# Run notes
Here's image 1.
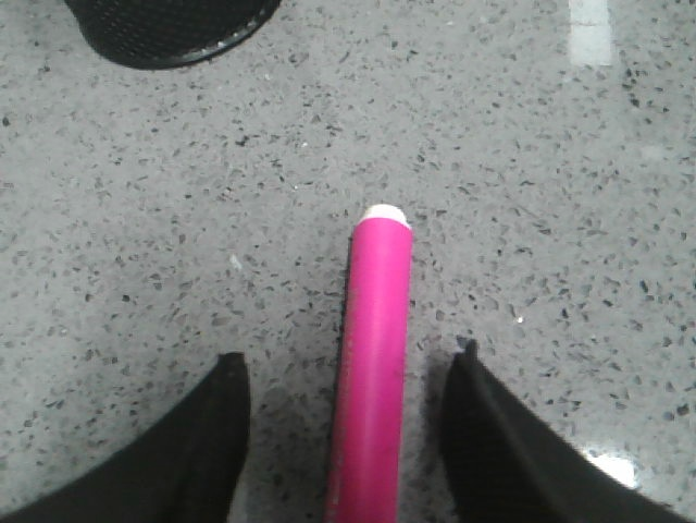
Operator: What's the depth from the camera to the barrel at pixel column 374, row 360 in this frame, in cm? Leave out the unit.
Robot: 12.4
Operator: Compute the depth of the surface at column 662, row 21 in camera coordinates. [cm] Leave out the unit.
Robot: 17.1
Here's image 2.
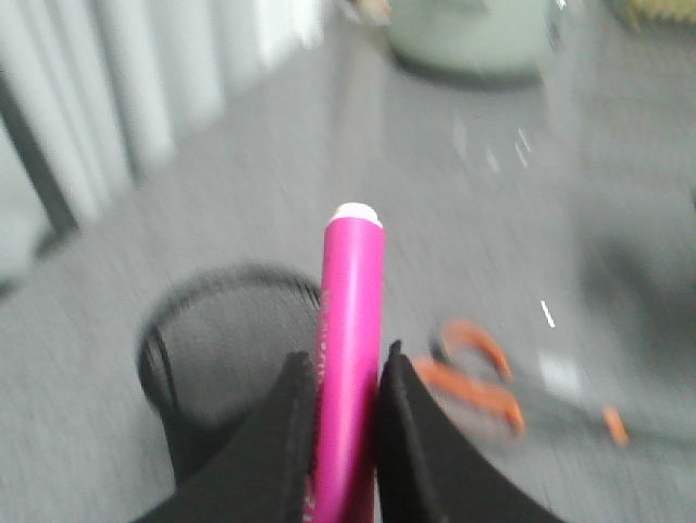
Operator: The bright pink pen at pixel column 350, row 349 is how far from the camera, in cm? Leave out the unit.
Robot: 11.5
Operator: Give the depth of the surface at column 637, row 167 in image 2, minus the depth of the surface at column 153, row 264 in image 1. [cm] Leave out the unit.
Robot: 41.9
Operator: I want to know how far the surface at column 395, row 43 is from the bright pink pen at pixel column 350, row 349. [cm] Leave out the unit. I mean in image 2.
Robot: 71.1
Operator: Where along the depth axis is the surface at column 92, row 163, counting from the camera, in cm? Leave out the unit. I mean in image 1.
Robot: 17.8
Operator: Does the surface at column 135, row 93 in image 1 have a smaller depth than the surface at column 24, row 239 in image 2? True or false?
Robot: True.
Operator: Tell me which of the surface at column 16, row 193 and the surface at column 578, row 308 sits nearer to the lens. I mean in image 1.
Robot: surface at column 578, row 308
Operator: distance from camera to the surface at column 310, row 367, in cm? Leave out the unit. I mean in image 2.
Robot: 10.3
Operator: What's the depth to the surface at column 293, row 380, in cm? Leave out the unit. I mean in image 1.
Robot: 13.8
